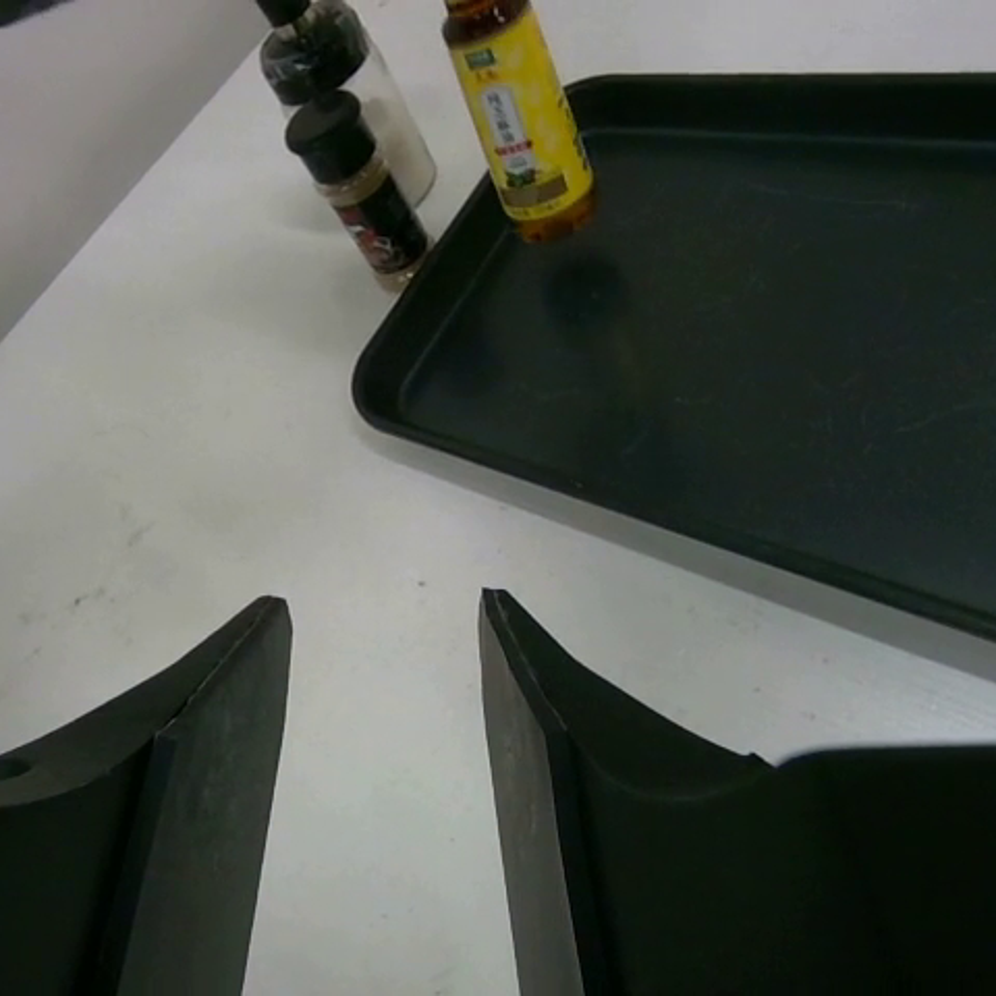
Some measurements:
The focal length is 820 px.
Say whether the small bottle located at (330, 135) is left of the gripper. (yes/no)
Yes.
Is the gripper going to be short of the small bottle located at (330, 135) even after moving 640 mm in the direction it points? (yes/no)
No.
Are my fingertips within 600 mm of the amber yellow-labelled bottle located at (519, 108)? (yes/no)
Yes.
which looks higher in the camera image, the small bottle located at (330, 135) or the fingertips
The small bottle located at (330, 135).
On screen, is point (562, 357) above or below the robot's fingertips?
Above.
